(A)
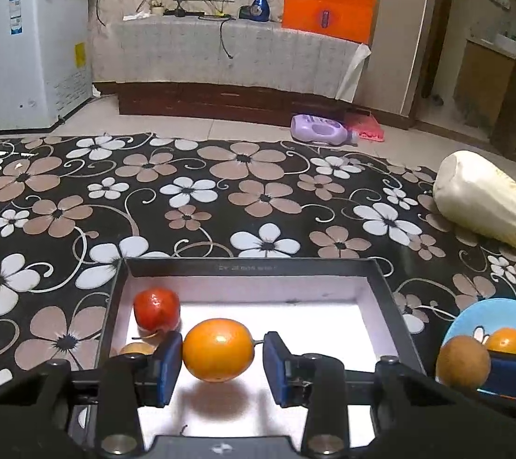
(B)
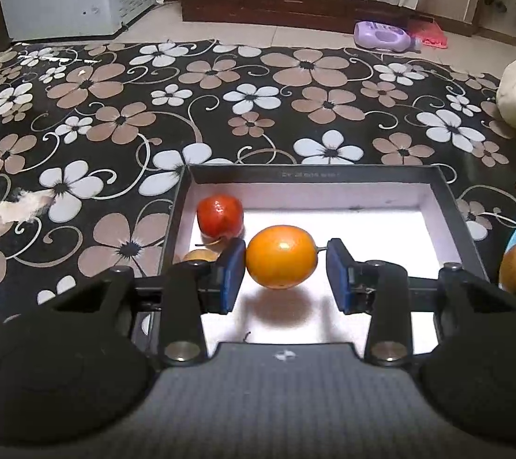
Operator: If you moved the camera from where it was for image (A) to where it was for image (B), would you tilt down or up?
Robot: Down
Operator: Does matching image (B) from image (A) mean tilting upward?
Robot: No
